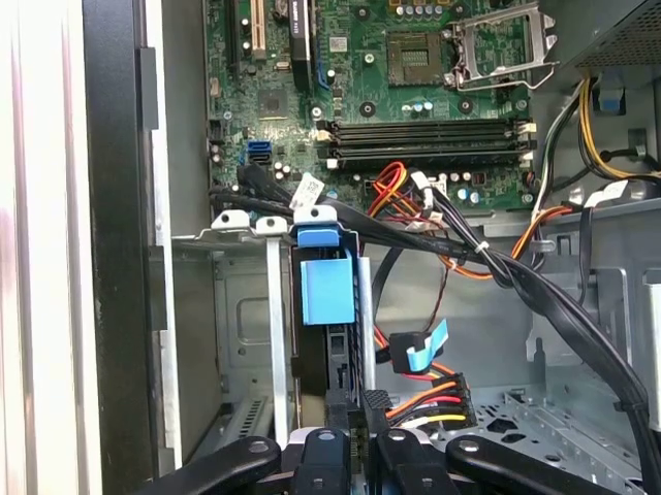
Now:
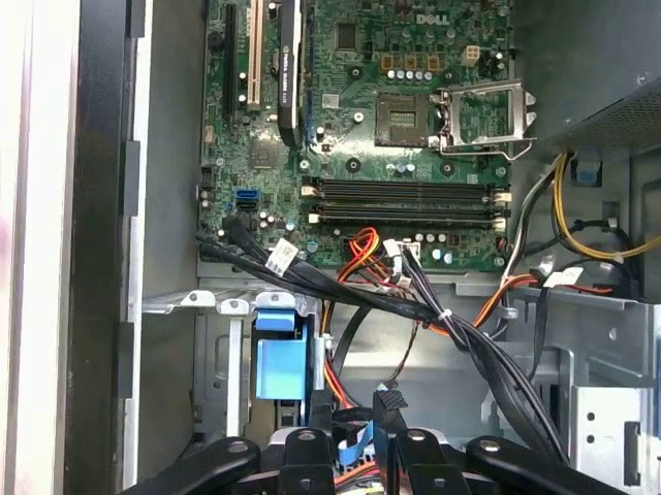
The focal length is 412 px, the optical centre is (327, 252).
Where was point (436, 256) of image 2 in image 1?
[462, 196]
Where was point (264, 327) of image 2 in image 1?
[308, 243]
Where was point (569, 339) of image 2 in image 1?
[618, 257]
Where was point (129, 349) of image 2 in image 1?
[161, 275]
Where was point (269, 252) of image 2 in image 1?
[292, 191]
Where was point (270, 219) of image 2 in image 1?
[285, 169]
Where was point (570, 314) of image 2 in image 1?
[618, 229]
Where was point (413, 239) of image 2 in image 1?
[437, 178]
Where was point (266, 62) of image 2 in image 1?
[269, 8]
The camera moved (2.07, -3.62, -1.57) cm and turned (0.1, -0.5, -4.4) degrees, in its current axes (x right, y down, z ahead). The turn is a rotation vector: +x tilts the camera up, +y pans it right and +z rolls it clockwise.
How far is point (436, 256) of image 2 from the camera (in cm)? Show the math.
Match in image 1: (462, 196)
Lens distortion: small
Corrected for the turn = (462, 196) rotated by (-0.1, 0.5, 4.4) degrees = (470, 207)
Disparity in y = 207 - 256 = -49 px
Pixels from centre = 207 - 252 = -45 px
Depth = (focal length × move down - pixels from centre × move ahead) / disparity = (412 × (-3.62) - (-45) × (-1.57)) / (-49) = (-1491.44 - 70.65) / (-49) = -1562.09 / (-49) = 31.9 cm
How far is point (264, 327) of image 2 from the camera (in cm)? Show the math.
Match in image 1: (308, 243)
Lens distortion: small
Corrected for the turn = (308, 243) rotated by (-0.1, 0.5, 4.4) degrees = (312, 242)
Disparity in y = 242 - 327 = -85 px
Pixels from centre = 242 - 252 = -10 px
Depth = (focal length × move down - pixels from centre × move ahead) / disparity = (412 × (-3.62) - (-10) × (-1.57)) / (-85) = (-1491.44 - 15.7) / (-85) = -1507.14 / (-85) = 17.7 cm
